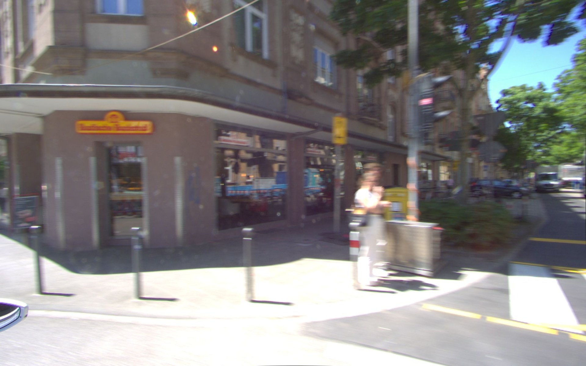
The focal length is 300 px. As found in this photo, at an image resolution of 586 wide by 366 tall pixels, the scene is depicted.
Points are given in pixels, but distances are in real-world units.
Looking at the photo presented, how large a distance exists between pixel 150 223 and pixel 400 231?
5.43m

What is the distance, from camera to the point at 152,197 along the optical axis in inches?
273

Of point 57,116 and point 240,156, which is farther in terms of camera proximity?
point 240,156

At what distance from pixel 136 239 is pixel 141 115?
273 centimetres

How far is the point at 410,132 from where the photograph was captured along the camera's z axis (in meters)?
5.41

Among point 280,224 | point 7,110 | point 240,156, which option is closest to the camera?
point 7,110

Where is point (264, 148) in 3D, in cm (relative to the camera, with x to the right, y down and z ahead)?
(-99, -132, 1020)

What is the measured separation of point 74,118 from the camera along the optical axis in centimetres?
664

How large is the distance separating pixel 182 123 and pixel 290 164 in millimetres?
4370

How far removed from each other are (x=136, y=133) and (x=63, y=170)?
1.75 meters

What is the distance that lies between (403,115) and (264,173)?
578 cm

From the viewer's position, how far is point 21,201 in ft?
28.7

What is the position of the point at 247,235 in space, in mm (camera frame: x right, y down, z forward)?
(-1221, 1223, 8044)

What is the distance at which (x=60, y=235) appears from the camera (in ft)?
21.9

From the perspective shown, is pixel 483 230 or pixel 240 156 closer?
pixel 483 230

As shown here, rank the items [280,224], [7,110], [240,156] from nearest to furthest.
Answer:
1. [7,110]
2. [280,224]
3. [240,156]

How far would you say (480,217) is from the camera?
7063 millimetres

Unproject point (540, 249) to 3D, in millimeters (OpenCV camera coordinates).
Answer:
(5676, 1344, 6875)

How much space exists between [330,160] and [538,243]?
751 cm

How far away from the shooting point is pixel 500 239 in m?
8.21

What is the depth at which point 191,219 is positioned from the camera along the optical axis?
7.51 m

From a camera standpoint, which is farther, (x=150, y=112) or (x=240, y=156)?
(x=240, y=156)

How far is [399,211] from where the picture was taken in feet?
23.6
